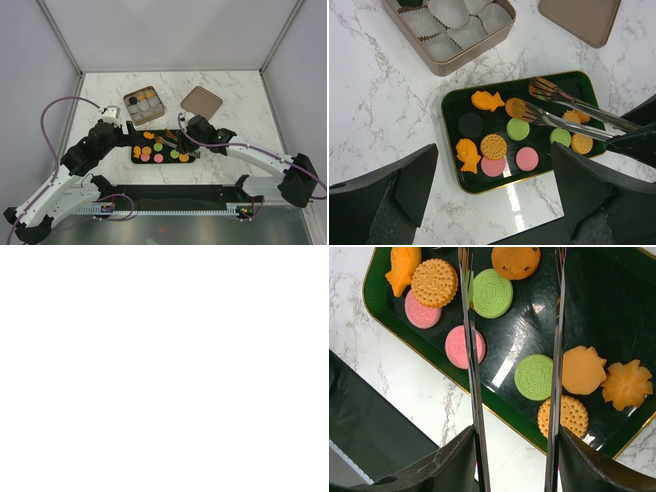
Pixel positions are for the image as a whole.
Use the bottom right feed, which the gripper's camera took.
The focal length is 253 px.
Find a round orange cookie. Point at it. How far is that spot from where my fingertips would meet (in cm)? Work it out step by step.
Where the fingertips would meet: pixel (516, 432), depth ≈ 14.9 cm
Round orange cookie: pixel (516, 258), depth ≈ 22.2 cm
Ahead = object depth − fingertip depth = 22.2 − 14.9 = 7.3 cm
Right of the fingertips ≈ -0.1 cm
Down from the fingertips ≈ -14.4 cm
Straight-line distance = √(ahead² + right² + down²) = √(7.3² + (-0.1)² + (-14.4)²) = 16.1 cm
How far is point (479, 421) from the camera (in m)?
0.14
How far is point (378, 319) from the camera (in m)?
0.27
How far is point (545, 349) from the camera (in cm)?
23.8
